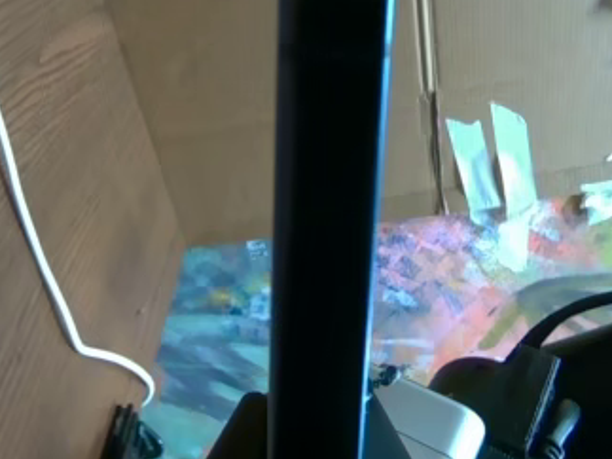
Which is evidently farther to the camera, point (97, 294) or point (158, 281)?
point (158, 281)

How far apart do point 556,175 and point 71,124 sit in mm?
738

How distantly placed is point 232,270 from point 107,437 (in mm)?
485

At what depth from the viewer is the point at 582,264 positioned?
1.10m

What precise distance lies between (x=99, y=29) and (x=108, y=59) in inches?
1.62

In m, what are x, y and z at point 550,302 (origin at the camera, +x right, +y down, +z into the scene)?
(0.443, 0.132, 1.140)

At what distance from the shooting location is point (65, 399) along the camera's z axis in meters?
0.59

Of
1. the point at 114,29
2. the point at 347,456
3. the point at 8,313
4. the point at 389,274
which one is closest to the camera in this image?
the point at 347,456

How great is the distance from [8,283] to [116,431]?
9.25 inches

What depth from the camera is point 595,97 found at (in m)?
0.93

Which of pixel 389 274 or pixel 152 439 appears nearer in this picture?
pixel 152 439

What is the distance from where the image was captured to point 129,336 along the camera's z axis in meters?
0.76

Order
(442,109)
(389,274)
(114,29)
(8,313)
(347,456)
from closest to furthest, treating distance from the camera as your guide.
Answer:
(347,456)
(8,313)
(114,29)
(442,109)
(389,274)

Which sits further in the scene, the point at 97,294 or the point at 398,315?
the point at 398,315

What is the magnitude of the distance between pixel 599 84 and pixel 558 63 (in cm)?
7.6

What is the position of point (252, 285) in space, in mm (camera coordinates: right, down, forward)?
(-99, 102, 1144)

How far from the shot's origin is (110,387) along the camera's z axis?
2.283 ft

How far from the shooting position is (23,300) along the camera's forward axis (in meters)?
0.54

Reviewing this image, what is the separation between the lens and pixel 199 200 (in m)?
1.02

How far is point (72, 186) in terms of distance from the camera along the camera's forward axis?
0.67m

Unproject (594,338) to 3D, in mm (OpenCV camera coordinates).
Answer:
(107, 40, 234)

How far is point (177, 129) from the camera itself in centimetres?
94.4

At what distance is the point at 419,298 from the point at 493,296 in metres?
0.13
